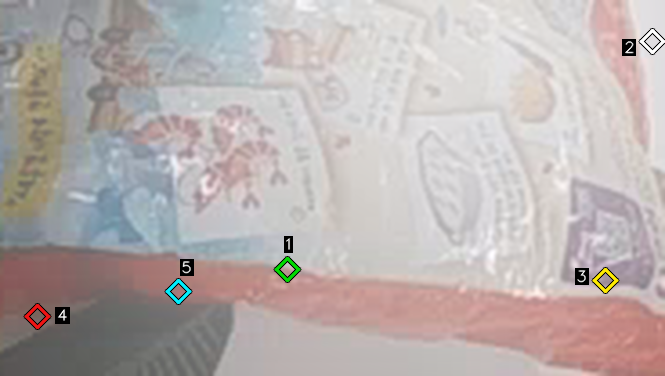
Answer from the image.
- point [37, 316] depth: 18.5 cm
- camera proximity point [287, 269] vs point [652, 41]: point [287, 269]
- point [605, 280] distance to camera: 18.8 cm
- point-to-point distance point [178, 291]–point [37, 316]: 3.6 cm
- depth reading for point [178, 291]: 16.9 cm
